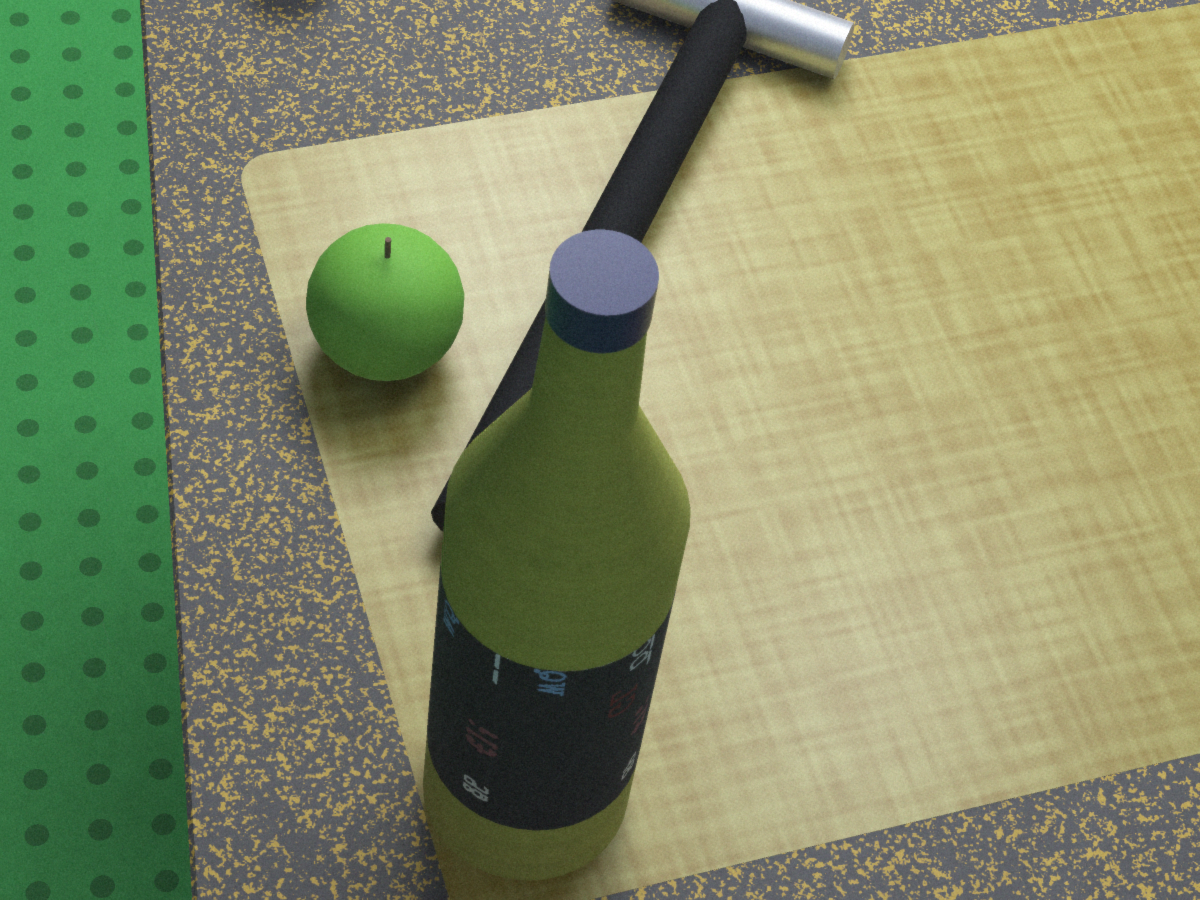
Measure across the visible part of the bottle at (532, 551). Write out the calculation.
Actual size ≈ 7.4 cm
Opposite edges: (442, 544), (680, 564)
Apparent size = sqrt((680 - 442)^2 + (564 - 544)^2) = 239 px
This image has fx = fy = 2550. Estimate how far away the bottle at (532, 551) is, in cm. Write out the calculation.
Depth = focal length * actual size / apparent size = 2550 * 7.4 / 239 = 79.0 cm
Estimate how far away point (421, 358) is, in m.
1.012
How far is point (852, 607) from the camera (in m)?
0.999
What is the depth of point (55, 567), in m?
1.686
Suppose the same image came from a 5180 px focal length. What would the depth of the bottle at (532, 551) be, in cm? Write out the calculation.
Depth = focal length * actual size / apparent size = 5180 * 7.4 / 239 = 160.4 cm
